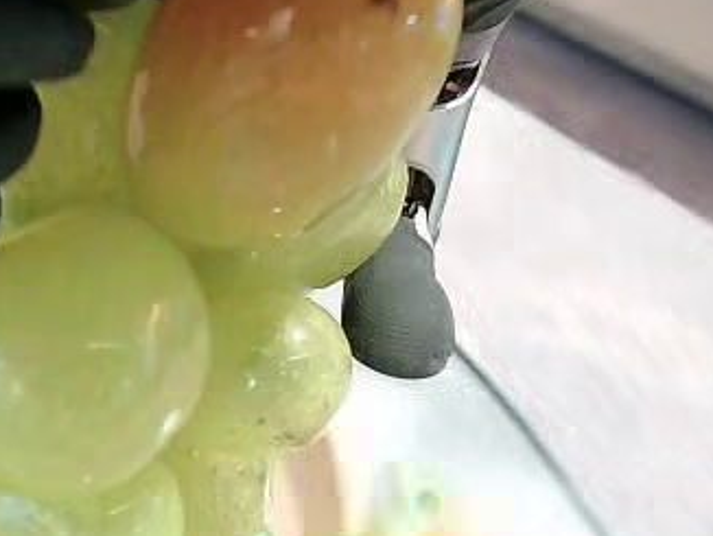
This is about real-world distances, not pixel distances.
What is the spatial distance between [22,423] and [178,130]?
0.118 feet

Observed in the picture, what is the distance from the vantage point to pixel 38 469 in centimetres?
6.6

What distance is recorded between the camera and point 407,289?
0.469ft

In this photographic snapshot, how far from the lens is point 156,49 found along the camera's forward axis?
3.07 inches

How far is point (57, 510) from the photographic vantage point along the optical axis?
0.231 ft

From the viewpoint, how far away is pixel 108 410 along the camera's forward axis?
0.067 meters

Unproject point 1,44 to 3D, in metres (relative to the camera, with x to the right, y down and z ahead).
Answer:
(-0.027, -0.017, 0.052)

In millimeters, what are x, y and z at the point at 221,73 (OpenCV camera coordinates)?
(-14, -20, 75)

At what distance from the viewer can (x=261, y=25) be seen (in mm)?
74

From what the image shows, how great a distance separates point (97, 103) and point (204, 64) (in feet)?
0.065

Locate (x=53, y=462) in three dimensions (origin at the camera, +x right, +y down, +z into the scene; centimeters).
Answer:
(-3.1, 2.0, 6.6)

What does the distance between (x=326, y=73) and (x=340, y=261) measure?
3.3cm

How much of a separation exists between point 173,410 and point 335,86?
38 mm

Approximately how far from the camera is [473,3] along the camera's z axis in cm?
10.7

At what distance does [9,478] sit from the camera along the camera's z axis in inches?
2.60

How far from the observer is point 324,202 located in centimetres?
8.7

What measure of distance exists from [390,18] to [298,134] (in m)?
0.014

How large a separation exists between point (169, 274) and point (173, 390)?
1.3 cm
